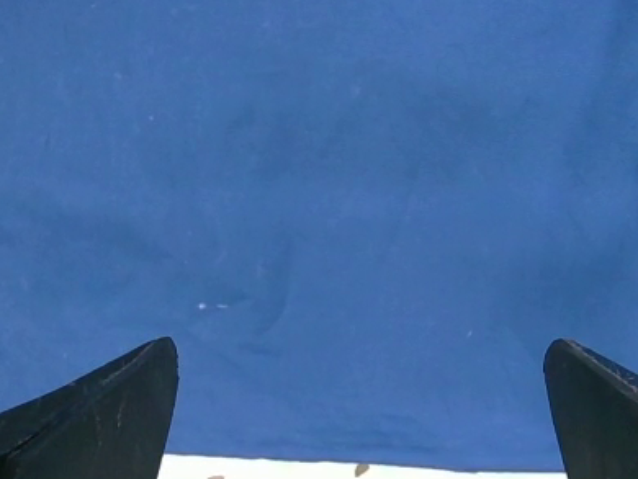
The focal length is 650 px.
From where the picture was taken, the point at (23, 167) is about 0.30 metres away.
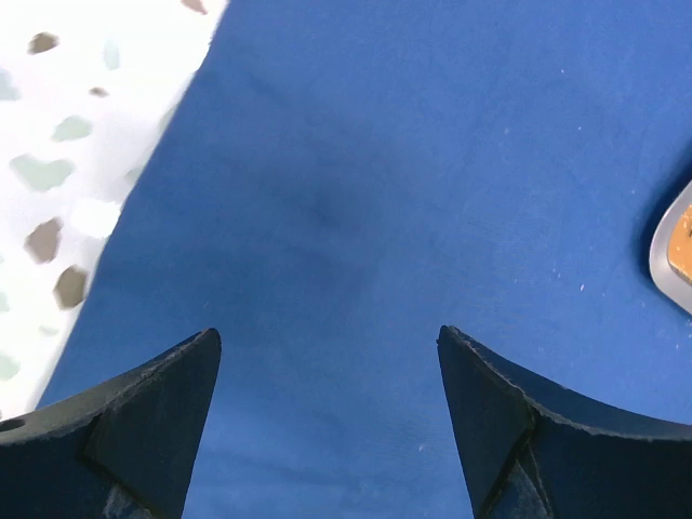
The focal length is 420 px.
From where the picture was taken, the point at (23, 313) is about 0.19 metres away.
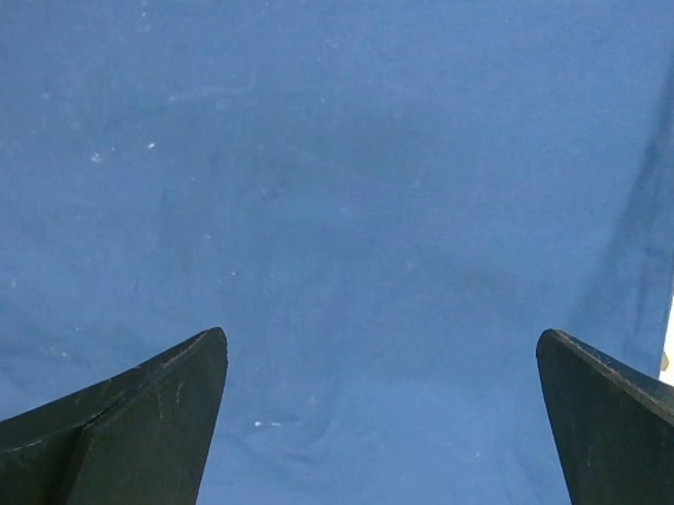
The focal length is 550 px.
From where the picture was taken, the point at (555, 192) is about 0.26 metres away.
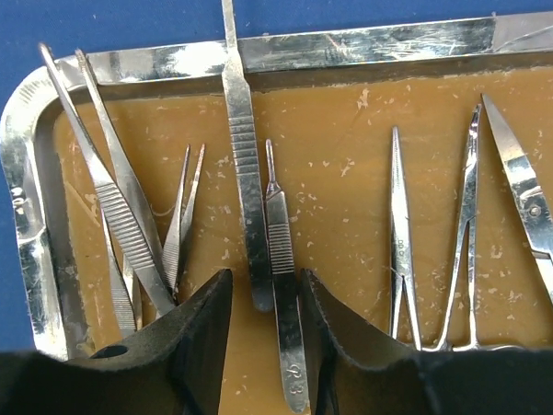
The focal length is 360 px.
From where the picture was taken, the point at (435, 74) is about 0.13 metres away.
